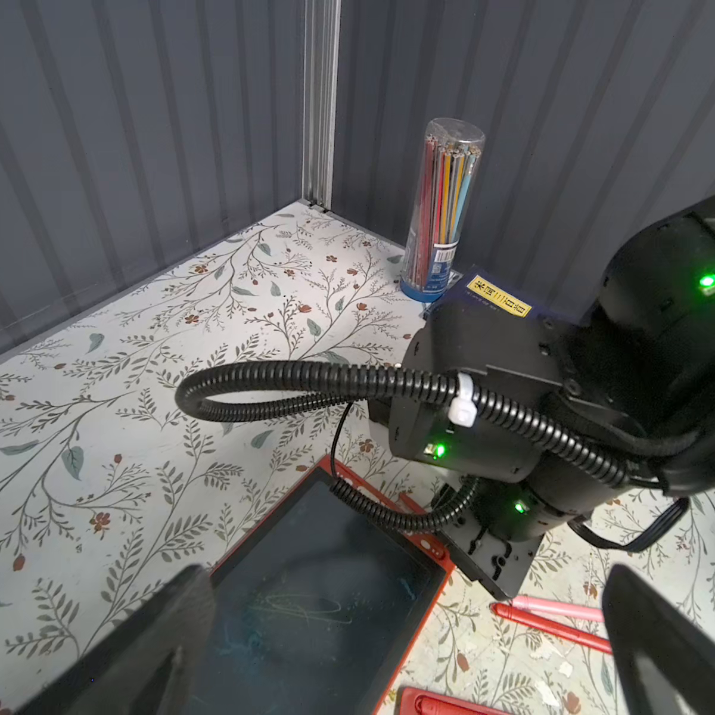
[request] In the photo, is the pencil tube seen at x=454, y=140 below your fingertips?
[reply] No.
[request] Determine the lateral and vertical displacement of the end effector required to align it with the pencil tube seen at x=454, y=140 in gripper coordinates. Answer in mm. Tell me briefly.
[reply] Move 55 millimeters right and 88 millimeters up.
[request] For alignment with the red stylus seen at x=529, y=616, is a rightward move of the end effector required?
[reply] yes
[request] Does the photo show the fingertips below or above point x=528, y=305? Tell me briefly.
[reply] The fingertips appear below point x=528, y=305 in the photo.
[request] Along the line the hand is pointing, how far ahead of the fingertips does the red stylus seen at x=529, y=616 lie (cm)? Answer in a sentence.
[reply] The approach depth from the fingertips to the red stylus seen at x=529, y=616 is about 12.8 centimeters.
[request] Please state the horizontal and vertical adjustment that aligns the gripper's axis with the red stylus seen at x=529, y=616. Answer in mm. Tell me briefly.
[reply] Move the gripper 97 millimeters right and 218 millimeters down.
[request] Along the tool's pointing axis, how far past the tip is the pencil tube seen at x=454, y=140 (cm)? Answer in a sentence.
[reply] The pencil tube seen at x=454, y=140 lies ahead of the gripper tips, along the gripper axis, by 43.0 centimeters.
